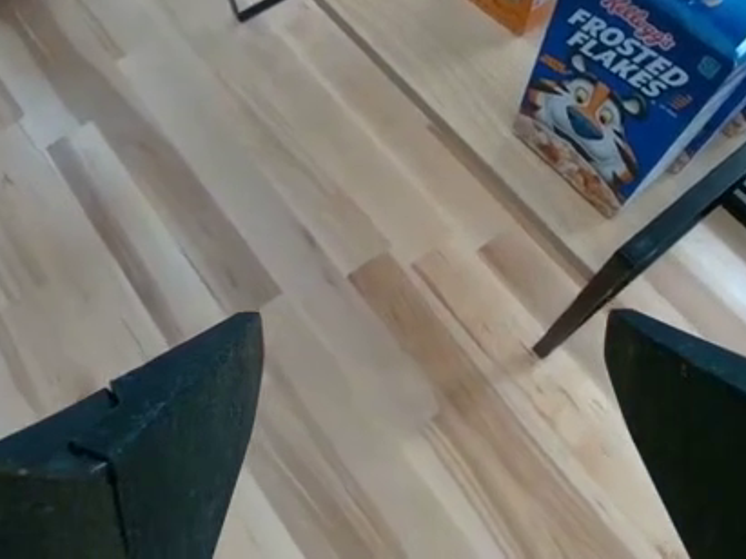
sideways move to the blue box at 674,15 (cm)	8.9 to the right
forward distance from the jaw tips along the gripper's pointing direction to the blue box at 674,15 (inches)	4.8
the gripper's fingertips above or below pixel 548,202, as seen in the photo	below
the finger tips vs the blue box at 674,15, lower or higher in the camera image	lower
